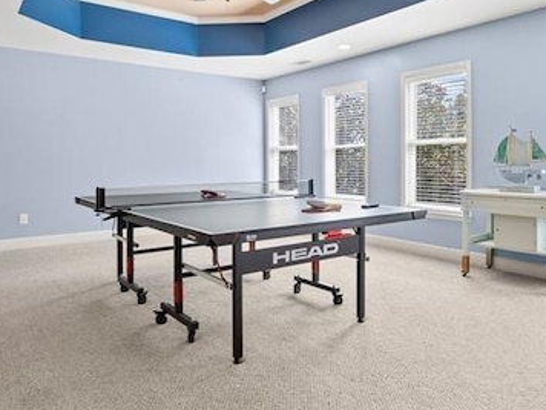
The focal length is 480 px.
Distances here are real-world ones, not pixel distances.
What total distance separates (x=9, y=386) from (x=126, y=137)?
4.79 metres

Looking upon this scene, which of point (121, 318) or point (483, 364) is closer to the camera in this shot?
point (483, 364)

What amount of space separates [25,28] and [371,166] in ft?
13.6

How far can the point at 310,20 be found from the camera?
533 cm

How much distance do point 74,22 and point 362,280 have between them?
4392mm

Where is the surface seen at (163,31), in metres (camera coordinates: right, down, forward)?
(-1.37, -2.22, 6.16)

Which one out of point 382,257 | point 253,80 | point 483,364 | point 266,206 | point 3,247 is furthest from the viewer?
point 253,80

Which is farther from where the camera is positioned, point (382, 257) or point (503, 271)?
point (382, 257)

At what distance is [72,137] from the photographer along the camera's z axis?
658 centimetres

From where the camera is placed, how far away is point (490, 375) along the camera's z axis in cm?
239

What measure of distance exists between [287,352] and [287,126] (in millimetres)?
5414

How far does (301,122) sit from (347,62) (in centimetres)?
132

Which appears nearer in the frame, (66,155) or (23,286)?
(23,286)

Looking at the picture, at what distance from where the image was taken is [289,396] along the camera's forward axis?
232 centimetres

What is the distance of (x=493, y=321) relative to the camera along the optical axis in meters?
3.15

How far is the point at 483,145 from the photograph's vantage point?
15.2 ft

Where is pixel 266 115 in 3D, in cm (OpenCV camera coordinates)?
(-9, -151, 806)

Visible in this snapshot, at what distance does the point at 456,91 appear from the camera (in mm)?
4917

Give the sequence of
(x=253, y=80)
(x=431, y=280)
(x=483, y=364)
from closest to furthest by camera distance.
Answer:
(x=483, y=364), (x=431, y=280), (x=253, y=80)

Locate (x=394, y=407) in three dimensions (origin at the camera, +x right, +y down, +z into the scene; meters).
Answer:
(0.54, 0.88, 2.15)

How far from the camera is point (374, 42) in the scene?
17.7ft

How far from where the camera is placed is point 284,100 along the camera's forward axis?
7625 millimetres

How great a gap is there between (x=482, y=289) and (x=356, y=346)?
5.42ft
